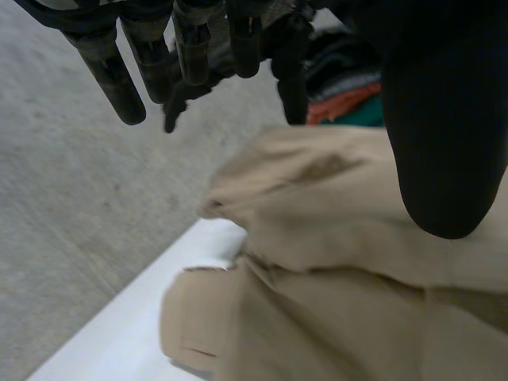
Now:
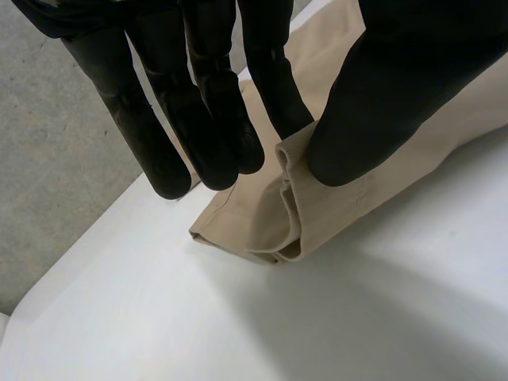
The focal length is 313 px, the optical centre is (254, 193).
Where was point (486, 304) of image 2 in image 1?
out of view
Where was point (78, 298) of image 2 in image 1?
out of view
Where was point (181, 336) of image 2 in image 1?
out of view
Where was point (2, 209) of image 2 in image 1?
out of view
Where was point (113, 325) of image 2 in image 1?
out of view
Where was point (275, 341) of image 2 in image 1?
out of view
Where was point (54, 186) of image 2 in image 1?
out of view
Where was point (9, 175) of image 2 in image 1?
out of view
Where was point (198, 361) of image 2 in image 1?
out of view
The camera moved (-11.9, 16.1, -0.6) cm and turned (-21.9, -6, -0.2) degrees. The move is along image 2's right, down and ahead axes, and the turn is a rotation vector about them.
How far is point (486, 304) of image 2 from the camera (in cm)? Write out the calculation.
Same point in image 1: out of view, so can't triangulate
Depth by eye ≈ 14.0 cm
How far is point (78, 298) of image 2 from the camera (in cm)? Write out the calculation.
Same point in image 1: out of view, so can't triangulate
Depth by eye ≈ 41.4 cm
